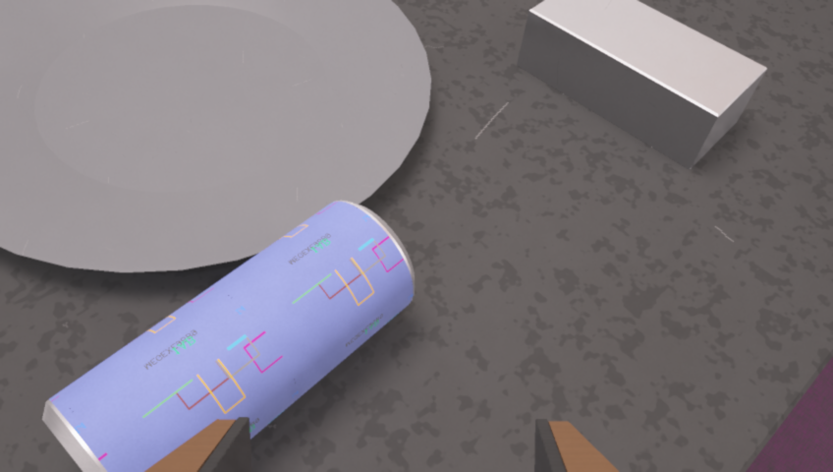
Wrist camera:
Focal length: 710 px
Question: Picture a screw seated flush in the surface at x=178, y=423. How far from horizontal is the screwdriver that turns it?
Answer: 51°

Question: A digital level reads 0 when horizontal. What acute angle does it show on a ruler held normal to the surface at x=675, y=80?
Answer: 90°

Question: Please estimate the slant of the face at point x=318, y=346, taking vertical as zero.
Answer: 27°

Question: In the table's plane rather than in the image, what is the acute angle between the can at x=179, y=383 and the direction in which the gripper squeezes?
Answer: 48°

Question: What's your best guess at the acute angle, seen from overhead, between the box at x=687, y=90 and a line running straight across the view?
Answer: 43°

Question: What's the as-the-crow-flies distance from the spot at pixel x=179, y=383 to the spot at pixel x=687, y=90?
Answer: 278 mm

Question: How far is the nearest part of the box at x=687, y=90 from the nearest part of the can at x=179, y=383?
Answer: 173 mm

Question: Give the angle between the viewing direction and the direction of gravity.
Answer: 39°

